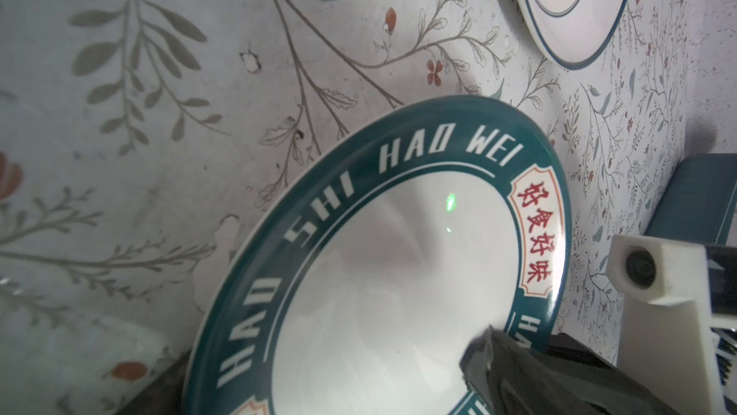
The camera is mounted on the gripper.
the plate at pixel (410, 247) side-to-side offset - 25 millimeters right
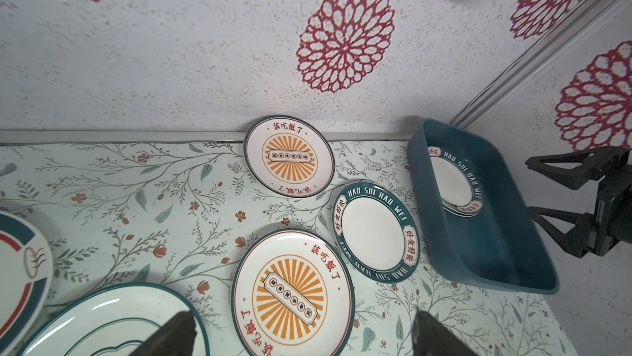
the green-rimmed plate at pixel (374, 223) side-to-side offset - 143 millimeters right
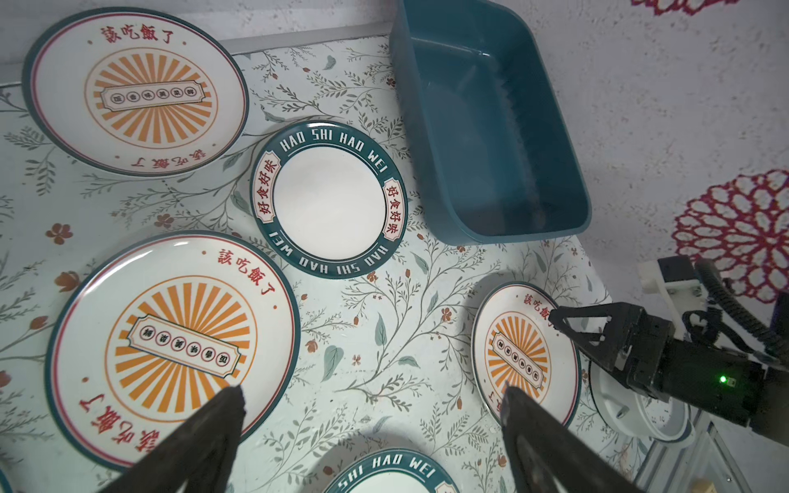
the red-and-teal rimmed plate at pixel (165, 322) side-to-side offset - 176 millimeters left
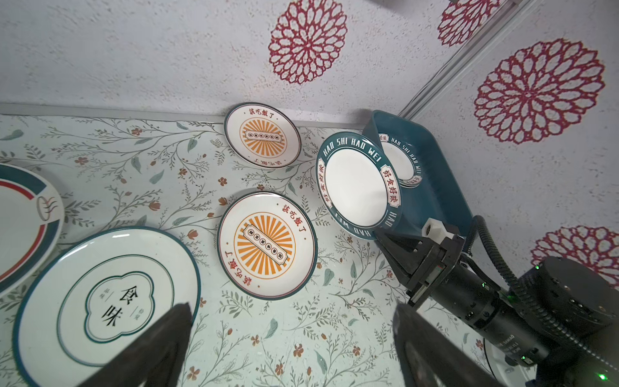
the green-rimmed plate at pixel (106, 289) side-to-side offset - 232 millimeters left
